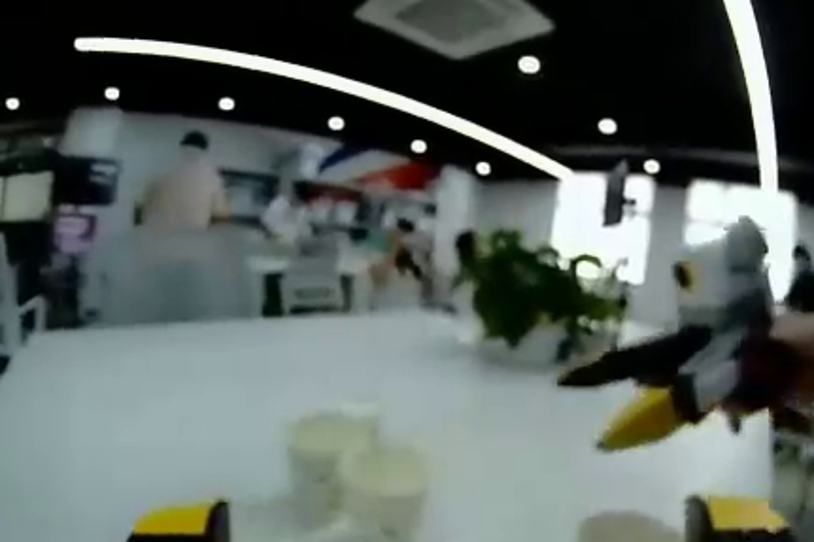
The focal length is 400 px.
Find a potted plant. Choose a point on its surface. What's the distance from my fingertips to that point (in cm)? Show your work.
Where the fingertips would meet: pixel (439, 487), depth: about 12.4 cm
Potted plant: pixel (533, 306), depth: about 83.2 cm
Ahead = object depth - fingertip depth = 83.2 - 12.4 = 70.8 cm
Right of the fingertips: about 18.4 cm
Down from the fingertips: about -10.3 cm
Total distance = sqrt(ahead^2 + right^2 + down^2) = sqrt(70.8^2 + 18.4^2 + (-10.3)^2) = 73.9 cm
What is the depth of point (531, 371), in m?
0.88
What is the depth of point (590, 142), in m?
4.85
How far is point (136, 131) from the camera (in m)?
3.31
